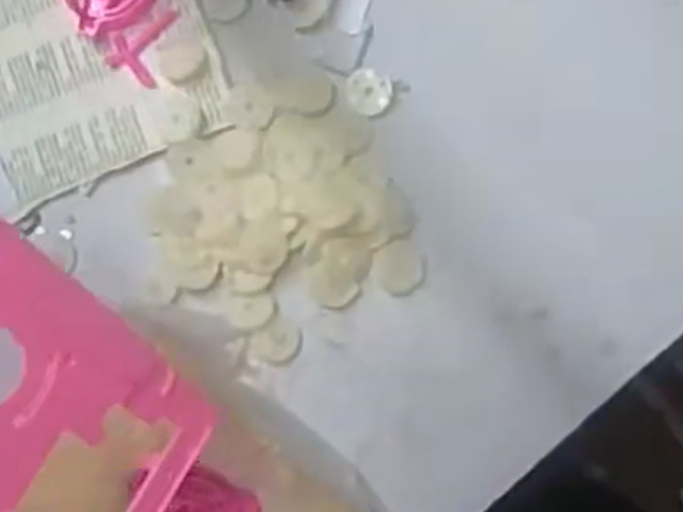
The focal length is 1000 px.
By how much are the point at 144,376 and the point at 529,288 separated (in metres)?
0.194

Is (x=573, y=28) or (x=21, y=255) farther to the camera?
(x=573, y=28)

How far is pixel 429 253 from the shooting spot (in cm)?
47.0

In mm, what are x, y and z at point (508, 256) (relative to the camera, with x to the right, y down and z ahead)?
(78, 0, 467)

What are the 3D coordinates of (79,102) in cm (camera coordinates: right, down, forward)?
(-13.0, -7.6, 49.5)

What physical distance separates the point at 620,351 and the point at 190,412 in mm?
200

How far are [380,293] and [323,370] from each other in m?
0.045

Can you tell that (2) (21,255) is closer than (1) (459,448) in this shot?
Yes

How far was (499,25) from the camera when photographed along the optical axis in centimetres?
48.7

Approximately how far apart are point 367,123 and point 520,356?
0.131 m

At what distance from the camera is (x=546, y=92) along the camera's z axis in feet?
1.565

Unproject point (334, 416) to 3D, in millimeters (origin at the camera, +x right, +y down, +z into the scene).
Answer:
(-3, 75, 468)

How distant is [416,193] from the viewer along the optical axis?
473 mm

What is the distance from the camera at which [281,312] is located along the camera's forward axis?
0.475 m

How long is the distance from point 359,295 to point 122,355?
0.155 m

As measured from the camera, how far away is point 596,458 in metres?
1.097

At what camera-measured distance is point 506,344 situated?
1.507 ft

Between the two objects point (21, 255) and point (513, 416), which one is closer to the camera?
point (21, 255)

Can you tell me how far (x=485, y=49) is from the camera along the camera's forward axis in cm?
48.6

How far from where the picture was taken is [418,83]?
1.585 feet

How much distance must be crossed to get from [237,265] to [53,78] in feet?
0.447
